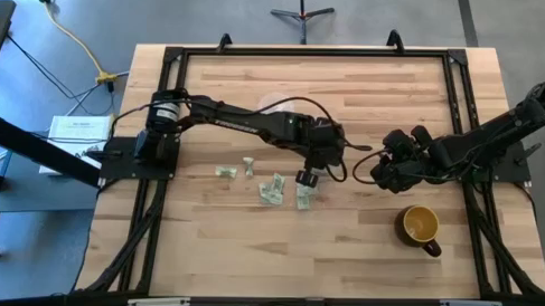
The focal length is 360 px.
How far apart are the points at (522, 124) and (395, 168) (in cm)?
25.8
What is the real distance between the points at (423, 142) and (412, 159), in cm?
9.5
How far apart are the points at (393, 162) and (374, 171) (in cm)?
5.8
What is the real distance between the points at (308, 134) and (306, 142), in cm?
2.1
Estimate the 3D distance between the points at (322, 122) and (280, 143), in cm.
20.1
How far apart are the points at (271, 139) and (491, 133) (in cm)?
44.2
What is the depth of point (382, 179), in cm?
87.4
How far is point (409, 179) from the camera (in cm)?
76.4
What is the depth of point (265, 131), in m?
0.740
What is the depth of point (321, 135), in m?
0.779
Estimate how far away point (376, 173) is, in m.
0.872
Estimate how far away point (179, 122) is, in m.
0.682
